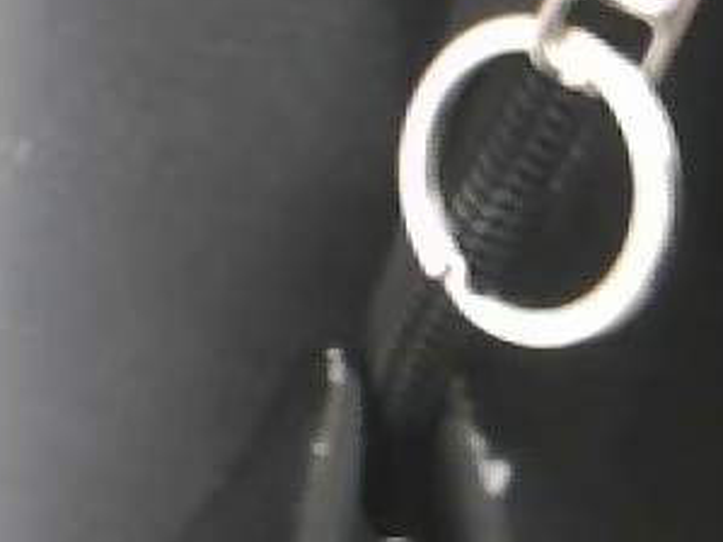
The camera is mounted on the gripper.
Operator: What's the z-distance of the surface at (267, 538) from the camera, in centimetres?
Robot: Close to 8.5 centimetres.
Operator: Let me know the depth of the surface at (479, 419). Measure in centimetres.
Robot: I'd say 10.2 centimetres.
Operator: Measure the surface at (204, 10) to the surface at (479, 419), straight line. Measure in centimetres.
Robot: roughly 5.8 centimetres
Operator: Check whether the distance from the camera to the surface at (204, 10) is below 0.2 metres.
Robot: Yes.
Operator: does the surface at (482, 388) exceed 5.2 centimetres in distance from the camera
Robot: Yes.
